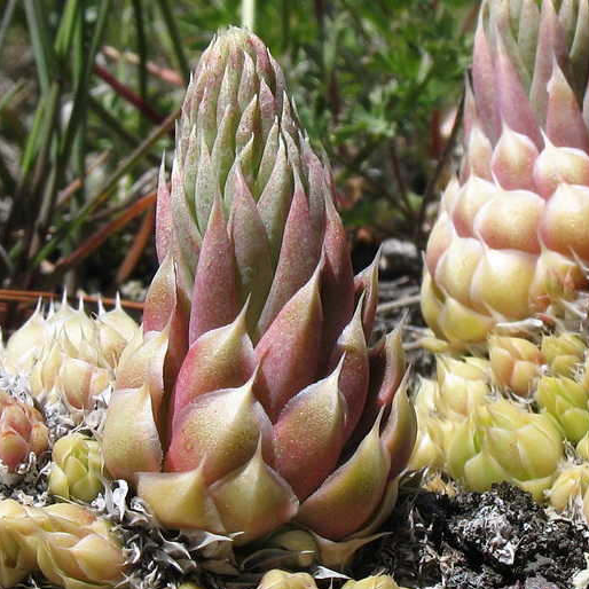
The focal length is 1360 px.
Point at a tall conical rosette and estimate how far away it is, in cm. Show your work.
Location: (258, 331)
Endpoints: (229, 30), (274, 529)
Size in pixels = √((274 - 229)² + (529 - 30)²) = 501 px
True size ≈ 7.6 cm
Distance from the camera = focal length × true size / size in pixels = 1360 × 7.6 / 501 = 20.6 cm
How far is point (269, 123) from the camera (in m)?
0.21
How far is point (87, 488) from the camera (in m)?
0.21
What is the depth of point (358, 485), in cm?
20.8
